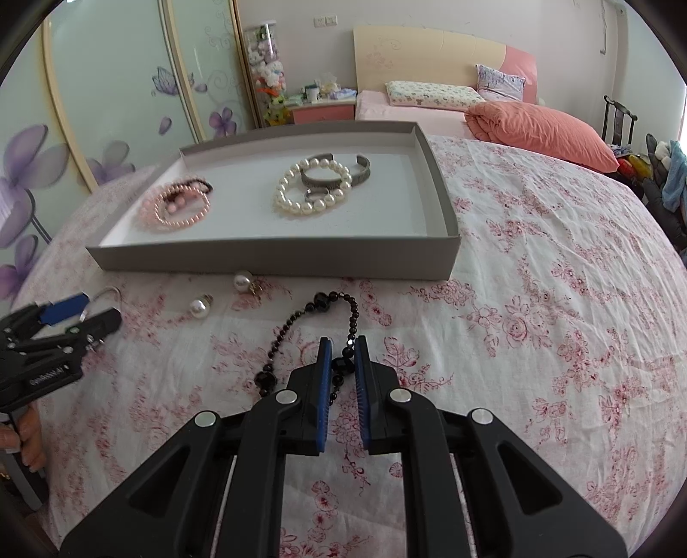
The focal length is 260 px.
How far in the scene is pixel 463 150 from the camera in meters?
0.279

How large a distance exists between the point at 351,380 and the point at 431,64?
85.75 inches

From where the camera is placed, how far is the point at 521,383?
4.20 inches

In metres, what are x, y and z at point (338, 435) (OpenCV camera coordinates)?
(-0.002, 0.070, 0.104)

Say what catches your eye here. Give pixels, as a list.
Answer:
- black bead bracelet [300, 326]

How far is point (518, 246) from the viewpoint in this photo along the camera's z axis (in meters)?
0.167

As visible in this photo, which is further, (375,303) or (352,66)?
(352,66)

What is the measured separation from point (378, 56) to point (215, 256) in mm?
2078

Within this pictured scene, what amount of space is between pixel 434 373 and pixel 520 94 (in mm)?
2294

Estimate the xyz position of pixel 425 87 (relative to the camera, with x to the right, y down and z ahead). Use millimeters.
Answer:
(551, -1282, 1378)

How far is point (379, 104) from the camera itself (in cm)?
140.3

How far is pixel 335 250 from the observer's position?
5.50 inches

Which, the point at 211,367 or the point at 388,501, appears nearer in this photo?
the point at 388,501

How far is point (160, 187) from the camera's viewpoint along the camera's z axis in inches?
10.09

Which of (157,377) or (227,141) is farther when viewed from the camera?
(227,141)

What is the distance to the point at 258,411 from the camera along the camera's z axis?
0.225 ft

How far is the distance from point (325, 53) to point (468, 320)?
2.222 metres

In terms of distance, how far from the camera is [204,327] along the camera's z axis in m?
0.146
